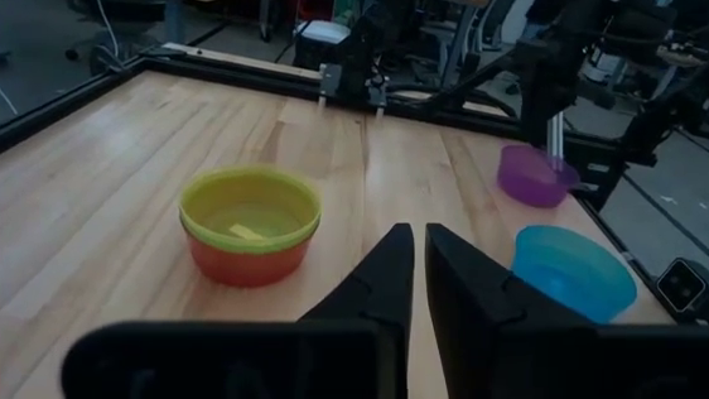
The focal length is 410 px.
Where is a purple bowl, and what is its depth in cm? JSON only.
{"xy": [538, 178], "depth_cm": 57.7}
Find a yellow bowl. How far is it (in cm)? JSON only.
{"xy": [249, 205], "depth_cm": 39.1}
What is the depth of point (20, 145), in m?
0.435
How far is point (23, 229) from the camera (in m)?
0.336
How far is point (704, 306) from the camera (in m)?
0.406
